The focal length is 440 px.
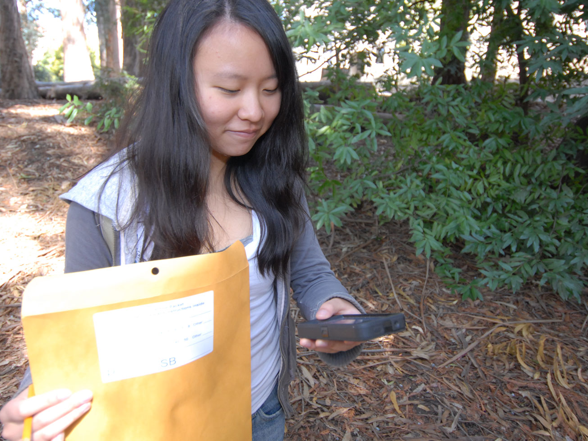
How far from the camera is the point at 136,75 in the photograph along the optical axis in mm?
7424

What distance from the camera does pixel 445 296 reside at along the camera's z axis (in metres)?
3.31

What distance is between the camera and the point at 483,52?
3.42 meters

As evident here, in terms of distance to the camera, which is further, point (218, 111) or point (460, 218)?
point (460, 218)

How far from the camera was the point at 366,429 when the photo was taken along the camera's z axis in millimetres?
2327

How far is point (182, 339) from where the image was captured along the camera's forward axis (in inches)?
32.7

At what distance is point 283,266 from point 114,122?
4.07 m

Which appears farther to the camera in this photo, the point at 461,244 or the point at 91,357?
the point at 461,244

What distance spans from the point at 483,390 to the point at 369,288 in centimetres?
109

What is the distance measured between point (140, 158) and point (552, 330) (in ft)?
9.89

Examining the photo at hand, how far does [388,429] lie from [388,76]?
2.35 metres

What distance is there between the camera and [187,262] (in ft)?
2.75

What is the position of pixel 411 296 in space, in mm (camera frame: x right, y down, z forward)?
(886, 572, 3306)

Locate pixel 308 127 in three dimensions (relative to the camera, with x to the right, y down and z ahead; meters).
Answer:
(0.10, -0.60, 2.82)

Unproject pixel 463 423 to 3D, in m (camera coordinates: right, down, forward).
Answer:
(0.91, 1.09, 2.34)

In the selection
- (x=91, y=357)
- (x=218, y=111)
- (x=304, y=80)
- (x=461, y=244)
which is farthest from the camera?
(x=304, y=80)

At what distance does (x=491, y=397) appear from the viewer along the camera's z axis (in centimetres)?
250

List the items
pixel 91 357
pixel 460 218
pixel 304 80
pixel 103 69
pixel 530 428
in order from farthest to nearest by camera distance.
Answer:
pixel 304 80, pixel 103 69, pixel 460 218, pixel 530 428, pixel 91 357

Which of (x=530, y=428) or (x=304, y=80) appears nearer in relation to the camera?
(x=530, y=428)

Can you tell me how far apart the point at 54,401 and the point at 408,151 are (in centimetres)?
284

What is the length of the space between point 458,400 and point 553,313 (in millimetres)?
1209

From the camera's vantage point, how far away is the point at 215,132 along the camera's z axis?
1.14 m

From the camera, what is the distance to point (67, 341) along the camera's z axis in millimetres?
742
